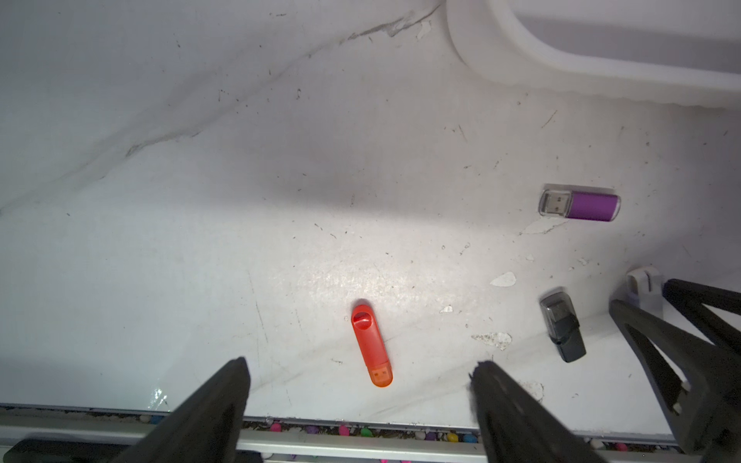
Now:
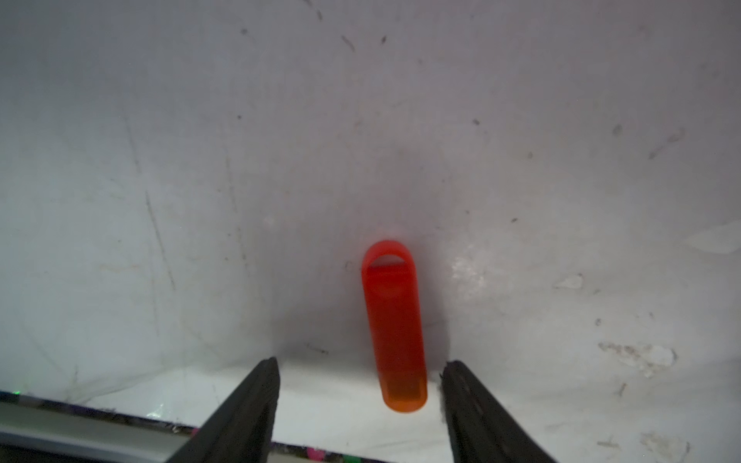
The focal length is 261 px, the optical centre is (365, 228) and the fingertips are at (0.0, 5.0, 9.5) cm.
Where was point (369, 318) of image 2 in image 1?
[358, 341]
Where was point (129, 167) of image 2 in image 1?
[249, 291]
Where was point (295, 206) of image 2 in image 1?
[319, 296]
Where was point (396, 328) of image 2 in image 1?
[370, 343]
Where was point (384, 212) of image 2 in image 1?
[357, 293]
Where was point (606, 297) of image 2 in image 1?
[465, 313]
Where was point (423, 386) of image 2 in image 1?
[390, 372]
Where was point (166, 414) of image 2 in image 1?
[261, 411]
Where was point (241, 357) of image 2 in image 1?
[300, 371]
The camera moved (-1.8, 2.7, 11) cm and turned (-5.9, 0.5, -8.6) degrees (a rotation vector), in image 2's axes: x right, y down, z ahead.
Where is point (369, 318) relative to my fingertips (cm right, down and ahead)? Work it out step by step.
Same point in image 1: (358, 341)
Lens distortion: small
Without the rotation = (358, 341) rotated by (5.9, -0.5, 8.6) degrees = (342, 308)
Shift in x = 342 - 369 = -27 px
Pixels from centre = 342 - 365 = -23 px
Depth = (focal length × move right - pixels from centre × move ahead) / shift = (261 × (-1.8) - (-23) × 11) / (-27) = (-469.8 - (-253)) / (-27) = -216.8 / (-27) = 8.0 cm
Right of the camera ≈ 0.1 cm
Down from the camera ≈ 2.6 cm
From the fingertips = (right, down, depth) - fingertips = (0.1, 2.6, 8.0) - (0.0, 5.0, 9.5) = (0.1, -2.4, -1.5) cm
Would the fingertips close on that exact spot? no
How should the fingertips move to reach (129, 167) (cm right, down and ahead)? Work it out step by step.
Same point in image 1: (249, 291)
Lens distortion: small
Without the rotation = (249, 291) rotated by (5.9, -0.5, 8.6) degrees = (242, 246)
Shift in x = 242 - 129 = 113 px
Pixels from centre = 242 - 365 = -123 px
Depth = (focal length × move right - pixels from centre × move ahead) / shift = (261 × (-1.8) - (-123) × 11) / 113 = (-469.8 - (-1353)) / 113 = 883.2 / 113 = 7.8 cm
Right of the camera = (x - centre x) × depth / focal length = (129 - 365) × 7.8 / 261 = -7.1 cm
Down from the camera = (y - centre y) × depth / focal length = (167 - 228) × 7.8 / 261 = -1.8 cm
From the fingertips = (right, down, depth) - fingertips = (-7.1, -1.8, 7.8) - (0.0, 5.0, 9.5) = (-7.1, -6.8, -1.7) cm
Would the fingertips close on that exact spot? no
